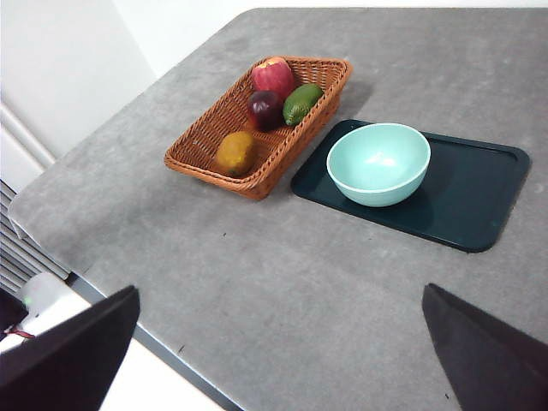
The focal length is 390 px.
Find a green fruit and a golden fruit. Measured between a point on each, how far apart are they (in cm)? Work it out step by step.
Green fruit: pixel (301, 102), depth ≈ 57.9 cm
Golden fruit: pixel (235, 151), depth ≈ 54.6 cm
Gap in the image plane ≈ 12.4 cm
Depth gap = 57.9 − 54.6 = 3.3 cm
Total distance = √(gap in the image plane² + depth gap²) = √(12.4² + 3.3²) = 12.8 cm
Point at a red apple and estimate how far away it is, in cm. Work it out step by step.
Pixel: (275, 77)
Edges: (257, 90), (291, 70)
Apparent span = √((291 − 257)² + (90 − 70)²) = 39 px
Real span ≈ 6.5 cm
Distance = focal length × real span / apparent span = 390 × 6.5 / 39 = 65.0 cm
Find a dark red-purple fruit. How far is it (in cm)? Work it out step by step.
Pixel: (264, 109)
Edges: (264, 91), (264, 131)
Apparent span = 131 − 91 = 40 px
Real span ≈ 6.2 cm
Distance = focal length × real span / apparent span = 390 × 6.2 / 40 = 60.5 cm
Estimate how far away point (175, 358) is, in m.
0.431
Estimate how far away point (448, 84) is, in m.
0.599
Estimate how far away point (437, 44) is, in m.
0.675
